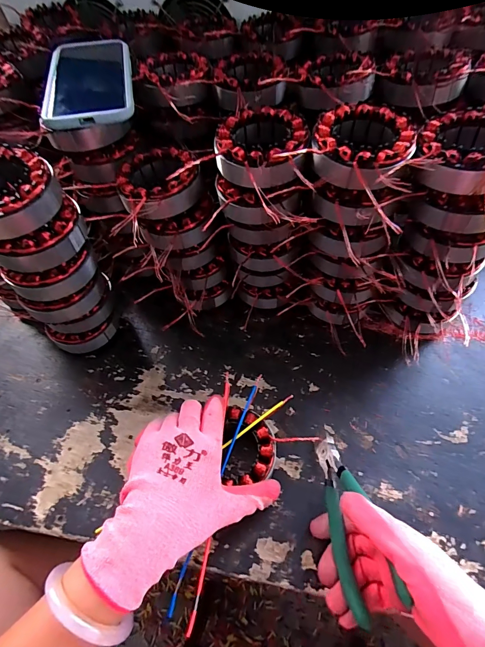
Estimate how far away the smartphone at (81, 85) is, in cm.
35.1
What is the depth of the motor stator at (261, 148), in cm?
32.2
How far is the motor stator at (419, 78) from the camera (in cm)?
36.9
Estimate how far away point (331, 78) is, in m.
0.363
